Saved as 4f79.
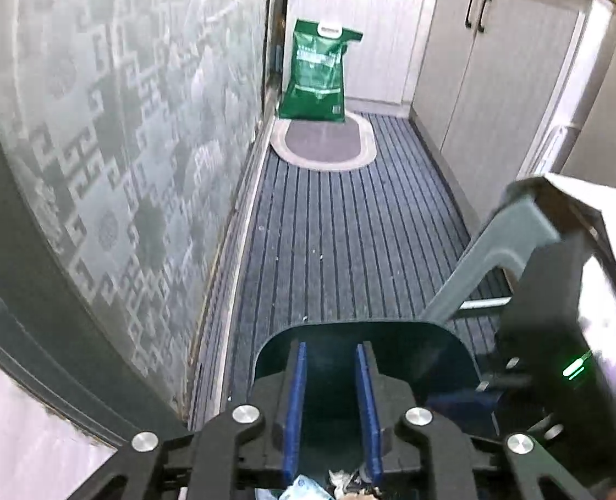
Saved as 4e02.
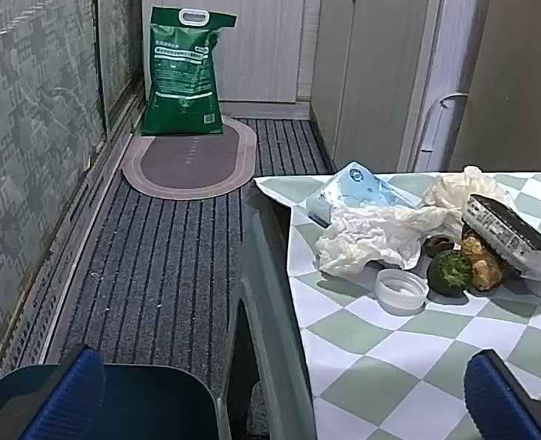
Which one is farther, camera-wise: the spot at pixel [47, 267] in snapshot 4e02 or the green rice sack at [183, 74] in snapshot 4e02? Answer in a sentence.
Of the spot at pixel [47, 267] in snapshot 4e02 and the green rice sack at [183, 74] in snapshot 4e02, the more remote from the camera is the green rice sack at [183, 74] in snapshot 4e02.
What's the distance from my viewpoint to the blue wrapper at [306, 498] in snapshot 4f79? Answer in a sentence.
Relative to the camera, the blue wrapper at [306, 498] in snapshot 4f79 sits at a depth of 394 mm.
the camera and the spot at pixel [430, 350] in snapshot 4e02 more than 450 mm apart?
No.
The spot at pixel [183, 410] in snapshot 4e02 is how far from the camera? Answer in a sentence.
The z-distance from the camera to the spot at pixel [183, 410] in snapshot 4e02 is 410 mm.
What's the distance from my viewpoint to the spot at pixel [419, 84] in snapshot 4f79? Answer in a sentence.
The camera is separated from the spot at pixel [419, 84] in snapshot 4f79 by 1274 mm.
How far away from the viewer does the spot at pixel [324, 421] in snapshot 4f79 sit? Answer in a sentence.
The spot at pixel [324, 421] in snapshot 4f79 has a depth from the camera of 498 mm.
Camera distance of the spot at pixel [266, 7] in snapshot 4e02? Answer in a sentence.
The distance from the camera to the spot at pixel [266, 7] in snapshot 4e02 is 1360 mm.
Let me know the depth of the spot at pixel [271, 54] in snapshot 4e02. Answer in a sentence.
The spot at pixel [271, 54] in snapshot 4e02 is at a depth of 1458 mm.
